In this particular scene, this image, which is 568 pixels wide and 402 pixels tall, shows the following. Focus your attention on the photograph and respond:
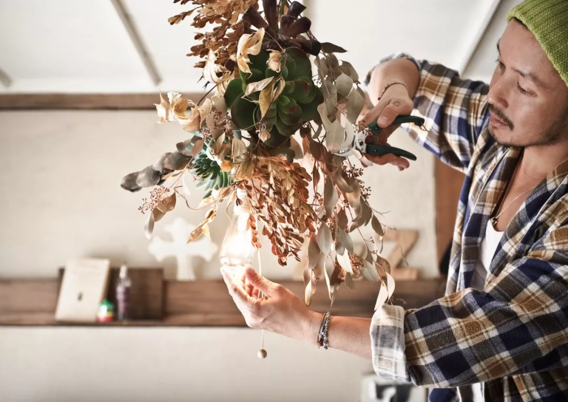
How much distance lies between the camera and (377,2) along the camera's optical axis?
1546 mm

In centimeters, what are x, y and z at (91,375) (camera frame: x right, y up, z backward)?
(-98, -89, -236)

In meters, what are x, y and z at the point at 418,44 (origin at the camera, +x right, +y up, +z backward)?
(0.54, 0.63, -1.86)

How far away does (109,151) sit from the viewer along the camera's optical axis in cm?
245

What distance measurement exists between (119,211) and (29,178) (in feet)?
1.71

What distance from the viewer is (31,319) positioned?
2293 mm

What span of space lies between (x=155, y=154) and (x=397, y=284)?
1.41 metres

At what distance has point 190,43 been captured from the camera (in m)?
1.86

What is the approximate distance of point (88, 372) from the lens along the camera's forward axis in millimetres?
2359

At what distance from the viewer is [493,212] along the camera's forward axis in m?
1.02

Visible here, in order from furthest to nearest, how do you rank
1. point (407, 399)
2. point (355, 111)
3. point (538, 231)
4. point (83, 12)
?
point (407, 399), point (83, 12), point (538, 231), point (355, 111)

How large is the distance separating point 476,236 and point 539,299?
0.34m

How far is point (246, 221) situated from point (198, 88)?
191 centimetres

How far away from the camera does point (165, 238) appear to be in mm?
2393

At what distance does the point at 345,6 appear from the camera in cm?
157

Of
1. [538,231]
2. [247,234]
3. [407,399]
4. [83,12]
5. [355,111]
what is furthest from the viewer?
[407,399]

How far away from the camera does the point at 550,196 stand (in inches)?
33.7

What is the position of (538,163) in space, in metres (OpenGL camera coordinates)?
(0.54, 0.08, -0.98)

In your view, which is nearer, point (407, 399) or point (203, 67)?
point (203, 67)

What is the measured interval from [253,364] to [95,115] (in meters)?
1.54

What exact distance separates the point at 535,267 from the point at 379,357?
28cm

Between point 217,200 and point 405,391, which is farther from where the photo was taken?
point 405,391

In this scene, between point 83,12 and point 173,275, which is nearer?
point 83,12
